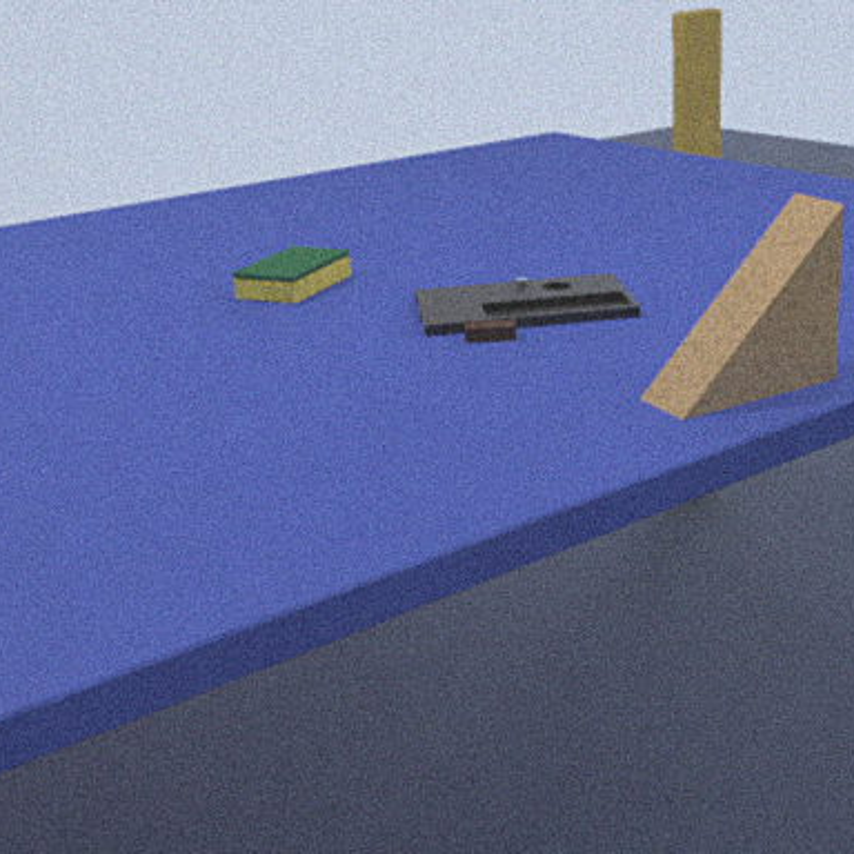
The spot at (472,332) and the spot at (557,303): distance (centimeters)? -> 11.7
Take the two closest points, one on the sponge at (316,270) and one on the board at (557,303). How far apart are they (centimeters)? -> 10.6
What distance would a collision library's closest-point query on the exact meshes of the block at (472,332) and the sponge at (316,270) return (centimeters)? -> 20.5
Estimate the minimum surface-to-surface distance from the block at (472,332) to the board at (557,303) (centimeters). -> 0.9
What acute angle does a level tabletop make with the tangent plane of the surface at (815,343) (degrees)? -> 90
